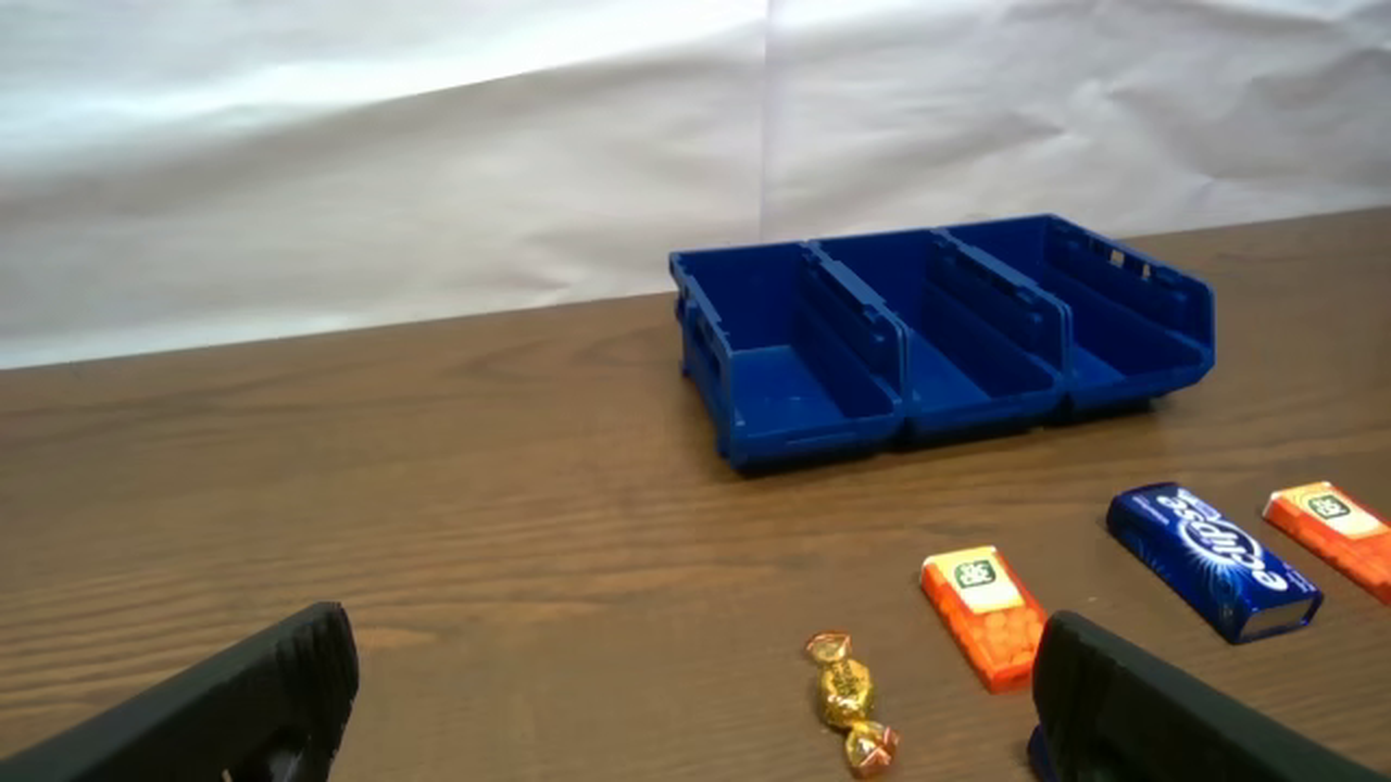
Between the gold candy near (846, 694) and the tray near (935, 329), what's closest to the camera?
The gold candy.
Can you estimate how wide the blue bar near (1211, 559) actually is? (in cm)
4.0 cm.
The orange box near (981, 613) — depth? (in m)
0.296 m.
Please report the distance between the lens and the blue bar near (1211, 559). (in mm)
299 mm.
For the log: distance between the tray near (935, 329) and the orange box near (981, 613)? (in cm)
26.1 cm.
